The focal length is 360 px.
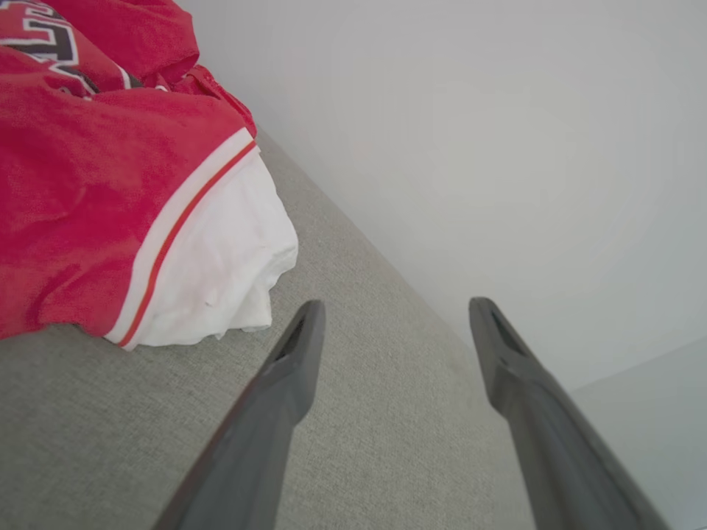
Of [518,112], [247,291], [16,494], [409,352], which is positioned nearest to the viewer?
[16,494]

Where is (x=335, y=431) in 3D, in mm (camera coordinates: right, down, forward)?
(-11, 109, 242)

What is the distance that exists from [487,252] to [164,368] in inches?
21.44

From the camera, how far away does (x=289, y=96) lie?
53.8 cm

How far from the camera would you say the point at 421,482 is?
0.900 feet

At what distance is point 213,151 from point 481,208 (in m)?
0.454

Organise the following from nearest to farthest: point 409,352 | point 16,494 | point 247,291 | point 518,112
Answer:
point 16,494 < point 247,291 < point 409,352 < point 518,112

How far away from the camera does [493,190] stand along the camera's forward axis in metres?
0.557

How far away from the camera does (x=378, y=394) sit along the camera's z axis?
0.290 m

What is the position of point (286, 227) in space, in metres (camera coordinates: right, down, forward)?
(-0.046, -0.026, 0.258)

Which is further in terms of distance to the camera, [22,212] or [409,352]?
[409,352]

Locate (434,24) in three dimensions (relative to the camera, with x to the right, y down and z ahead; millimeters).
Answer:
(103, -312, 449)

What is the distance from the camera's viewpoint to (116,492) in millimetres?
159

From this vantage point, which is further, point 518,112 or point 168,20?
point 518,112

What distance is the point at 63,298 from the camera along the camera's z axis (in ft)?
0.548

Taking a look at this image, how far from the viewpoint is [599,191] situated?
52.7 cm

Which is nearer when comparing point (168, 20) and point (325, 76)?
point (168, 20)

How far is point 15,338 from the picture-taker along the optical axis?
0.530ft

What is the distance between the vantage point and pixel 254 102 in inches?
21.72

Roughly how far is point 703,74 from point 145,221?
0.657 metres

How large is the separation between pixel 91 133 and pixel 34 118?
0.067 feet

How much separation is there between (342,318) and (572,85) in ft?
1.470

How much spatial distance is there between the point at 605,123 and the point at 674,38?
127 mm
